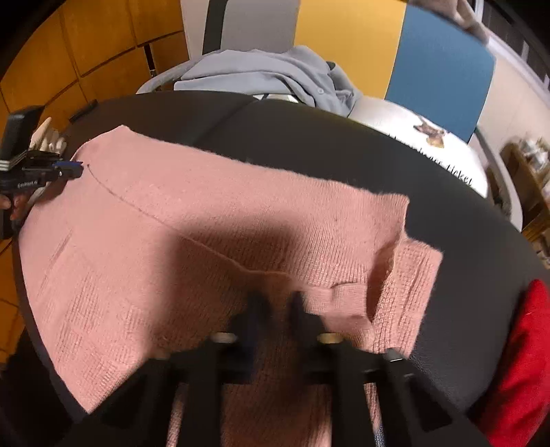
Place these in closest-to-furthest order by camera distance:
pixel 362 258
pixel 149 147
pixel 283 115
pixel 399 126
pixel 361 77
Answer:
pixel 362 258 → pixel 149 147 → pixel 283 115 → pixel 399 126 → pixel 361 77

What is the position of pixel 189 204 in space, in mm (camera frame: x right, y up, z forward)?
(-73, 32, 172)

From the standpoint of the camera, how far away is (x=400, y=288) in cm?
13.3

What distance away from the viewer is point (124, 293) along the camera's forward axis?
0.427 ft

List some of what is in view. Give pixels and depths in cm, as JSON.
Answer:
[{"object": "grey garment", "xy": [275, 74], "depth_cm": 48.6}]

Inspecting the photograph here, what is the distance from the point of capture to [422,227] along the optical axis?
0.608ft

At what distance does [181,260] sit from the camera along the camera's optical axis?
146 millimetres

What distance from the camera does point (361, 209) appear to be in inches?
7.11

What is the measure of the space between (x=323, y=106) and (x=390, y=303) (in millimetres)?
604

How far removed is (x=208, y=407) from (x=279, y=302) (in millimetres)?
88

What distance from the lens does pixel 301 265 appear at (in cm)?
14.5

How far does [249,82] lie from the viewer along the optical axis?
49.7 cm

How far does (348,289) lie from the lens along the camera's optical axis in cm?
13.6

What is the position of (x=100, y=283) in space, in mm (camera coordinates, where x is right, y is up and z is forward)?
(-144, -35, 130)

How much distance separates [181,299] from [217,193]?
9.6 centimetres

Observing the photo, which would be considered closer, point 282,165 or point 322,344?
point 322,344

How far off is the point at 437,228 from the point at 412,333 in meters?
0.13

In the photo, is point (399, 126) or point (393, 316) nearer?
point (393, 316)
